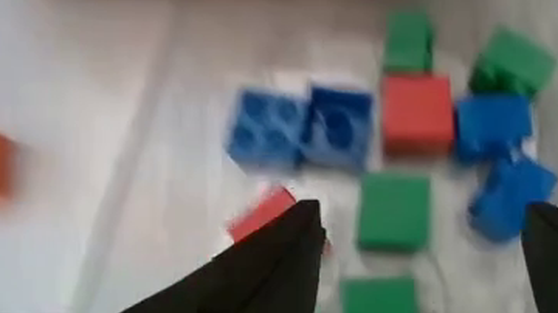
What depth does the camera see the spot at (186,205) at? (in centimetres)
25.3
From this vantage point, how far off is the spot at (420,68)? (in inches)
8.8
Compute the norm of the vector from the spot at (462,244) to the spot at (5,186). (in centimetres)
22.1
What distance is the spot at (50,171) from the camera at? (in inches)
10.6
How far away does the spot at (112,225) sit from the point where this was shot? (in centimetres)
25.5
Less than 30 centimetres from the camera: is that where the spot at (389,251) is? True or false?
True.
